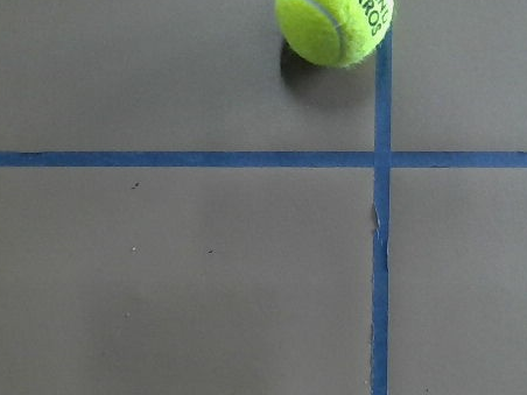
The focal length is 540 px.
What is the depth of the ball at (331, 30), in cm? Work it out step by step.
Real size ~ 6.0 cm
Edges: (281, 30), (386, 30)
Size in pixels = 386 - 281 = 105 px
Distance from the camera = focal length * real size / size in pixels = 540 * 6.0 / 105 = 30.9 cm
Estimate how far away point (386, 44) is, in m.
0.345
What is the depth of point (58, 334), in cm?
35.2
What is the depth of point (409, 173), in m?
0.345
